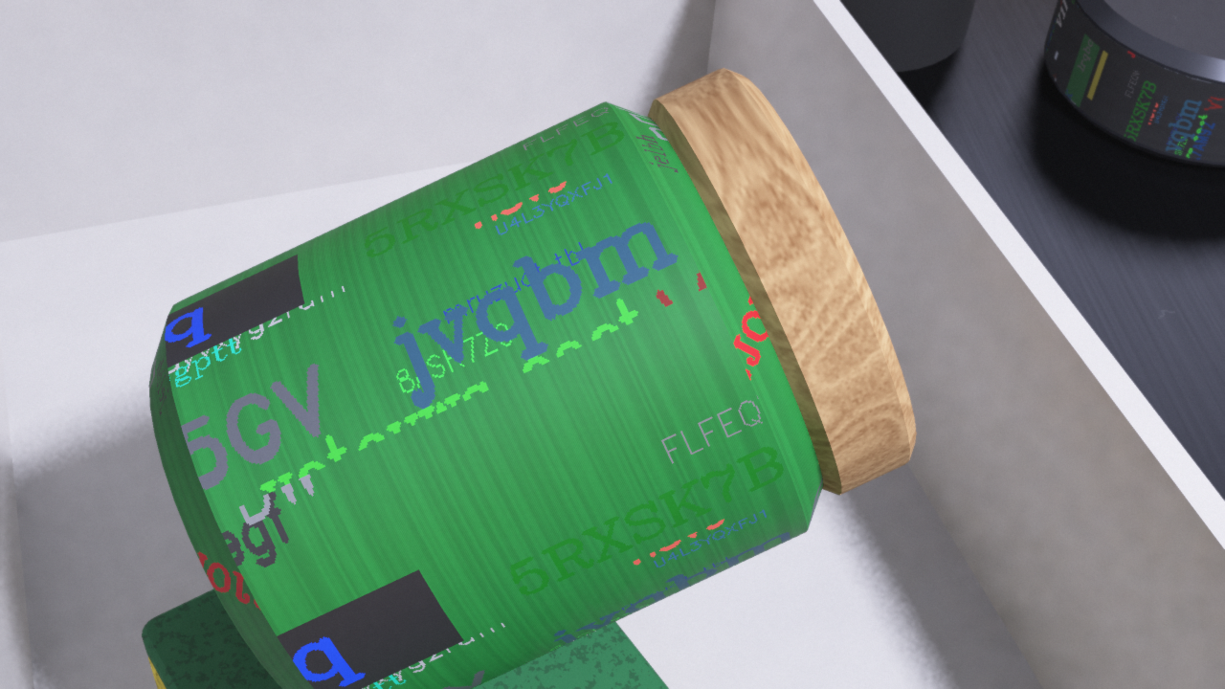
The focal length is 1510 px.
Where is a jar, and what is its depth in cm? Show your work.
Pixel: (527, 396)
Edge pixels: (197, 554), (851, 248)
Size in pixels = √((851 − 197)² + (554 − 248)²) = 722 px
Physical size ≈ 9.6 cm
Distance from the camera = focal length × physical size / size in pixels = 1510 × 9.6 / 722 = 20.1 cm
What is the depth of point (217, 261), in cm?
37.4
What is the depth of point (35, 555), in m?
0.31
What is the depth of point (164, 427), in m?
0.21
